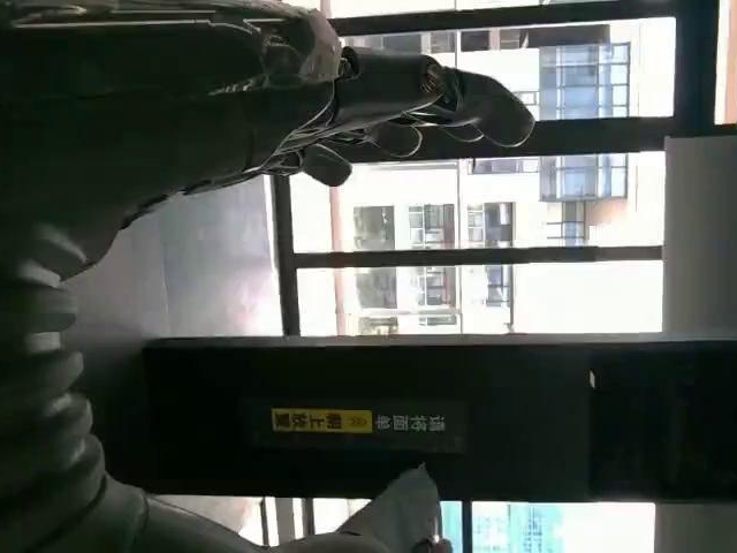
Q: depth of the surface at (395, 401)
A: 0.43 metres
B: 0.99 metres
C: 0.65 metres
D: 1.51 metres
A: A
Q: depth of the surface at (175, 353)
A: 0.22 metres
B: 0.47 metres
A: B
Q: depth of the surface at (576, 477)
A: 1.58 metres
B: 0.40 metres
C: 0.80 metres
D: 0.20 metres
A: B
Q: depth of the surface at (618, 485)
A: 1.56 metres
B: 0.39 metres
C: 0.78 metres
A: B
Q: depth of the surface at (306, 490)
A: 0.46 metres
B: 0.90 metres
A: A
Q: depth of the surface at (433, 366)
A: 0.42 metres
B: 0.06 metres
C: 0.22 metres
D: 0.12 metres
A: A
